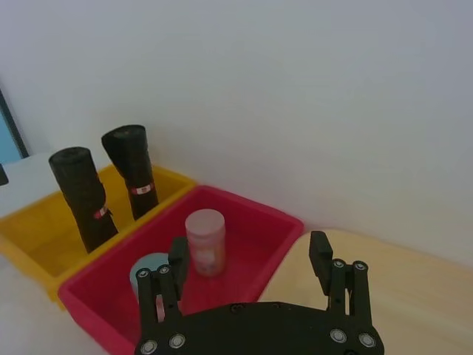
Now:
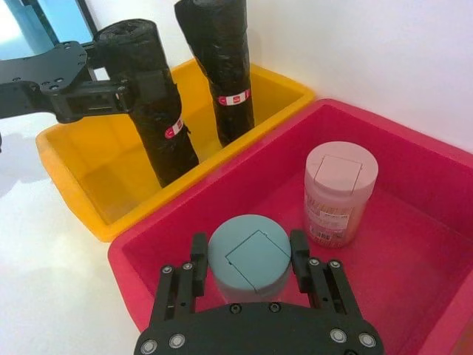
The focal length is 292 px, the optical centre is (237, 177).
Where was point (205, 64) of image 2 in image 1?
[121, 170]
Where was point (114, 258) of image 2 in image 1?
[64, 296]
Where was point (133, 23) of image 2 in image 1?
[75, 150]
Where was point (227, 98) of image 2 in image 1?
[137, 189]
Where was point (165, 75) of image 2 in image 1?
[94, 178]
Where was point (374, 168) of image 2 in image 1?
[221, 220]
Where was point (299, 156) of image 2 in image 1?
hidden
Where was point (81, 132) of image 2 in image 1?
[22, 221]
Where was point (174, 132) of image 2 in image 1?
[101, 214]
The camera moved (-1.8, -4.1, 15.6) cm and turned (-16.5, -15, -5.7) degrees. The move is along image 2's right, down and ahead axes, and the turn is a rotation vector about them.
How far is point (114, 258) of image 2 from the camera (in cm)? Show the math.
In image 1: (64, 296)
Lens distortion: small
With the camera's turn undone = (64, 296) rotated by (16.5, 15, 5.7) degrees = (157, 187)
Disparity in y = 187 - 258 = -71 px
Pixels from centre = 187 - 177 = 10 px
Depth = (focal length · move down - pixels from centre · move ahead) / disparity = (292 · (-4.1) - 10 · 15.6) / (-71) = (-1197.2 - 156) / (-71) = -1353.2 / (-71) = 19.1 cm
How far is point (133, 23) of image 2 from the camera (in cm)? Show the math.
In image 1: (75, 150)
Lens distortion: small
With the camera's turn undone = (75, 150) rotated by (16.5, 15, 5.7) degrees = (164, 55)
Disparity in y = 55 - 23 = 32 px
Pixels from centre = 55 - 177 = -122 px
Depth = (focal length · move down - pixels from centre · move ahead) / disparity = (292 · (-4.1) - (-122) · 15.6) / 32 = (-1197.2 - (-1903.2)) / 32 = 706 / 32 = 22.1 cm
